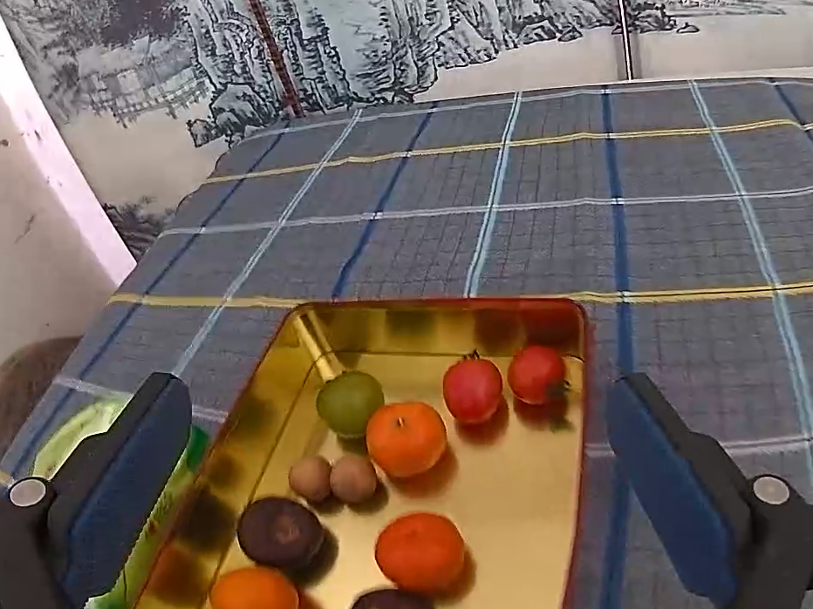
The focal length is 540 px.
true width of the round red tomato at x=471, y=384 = 32 millimetres.
